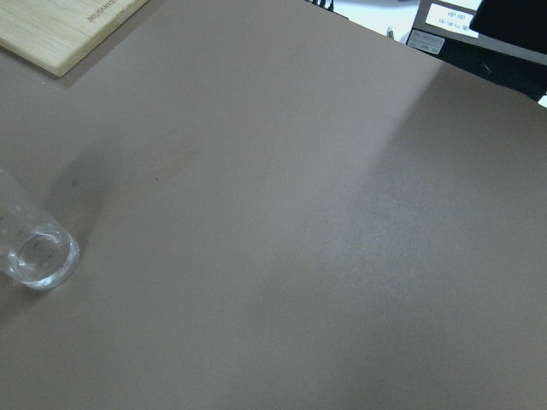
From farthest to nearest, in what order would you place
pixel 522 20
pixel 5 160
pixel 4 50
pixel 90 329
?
pixel 4 50, pixel 522 20, pixel 5 160, pixel 90 329

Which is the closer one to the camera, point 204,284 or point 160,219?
point 204,284

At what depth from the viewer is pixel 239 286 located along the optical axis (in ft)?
1.253

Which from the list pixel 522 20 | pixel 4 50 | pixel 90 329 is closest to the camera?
pixel 90 329

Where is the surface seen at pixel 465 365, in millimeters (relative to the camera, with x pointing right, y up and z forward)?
(172, -146, 356)

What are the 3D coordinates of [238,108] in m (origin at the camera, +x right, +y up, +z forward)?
(-0.044, 0.115, 0.479)

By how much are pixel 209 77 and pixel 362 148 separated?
0.212m

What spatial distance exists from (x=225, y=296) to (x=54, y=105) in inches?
12.47

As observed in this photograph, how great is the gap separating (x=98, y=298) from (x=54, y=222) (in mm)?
82

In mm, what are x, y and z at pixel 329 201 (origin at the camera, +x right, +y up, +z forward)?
(59, 3, 426)

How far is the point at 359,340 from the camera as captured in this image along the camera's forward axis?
1.190 ft

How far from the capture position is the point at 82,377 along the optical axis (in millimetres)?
342

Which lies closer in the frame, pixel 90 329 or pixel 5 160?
pixel 90 329

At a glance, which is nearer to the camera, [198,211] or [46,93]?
[198,211]

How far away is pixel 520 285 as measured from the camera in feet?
1.279

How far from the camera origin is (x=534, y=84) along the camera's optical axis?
564 mm

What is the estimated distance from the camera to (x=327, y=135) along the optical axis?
0.465 metres

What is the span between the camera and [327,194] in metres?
0.430

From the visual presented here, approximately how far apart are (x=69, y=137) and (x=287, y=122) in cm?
25.3

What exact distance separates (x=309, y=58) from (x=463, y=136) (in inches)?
8.49

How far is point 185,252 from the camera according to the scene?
1.299 feet

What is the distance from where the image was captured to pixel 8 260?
31.5 cm

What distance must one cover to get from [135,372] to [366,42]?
0.481 m
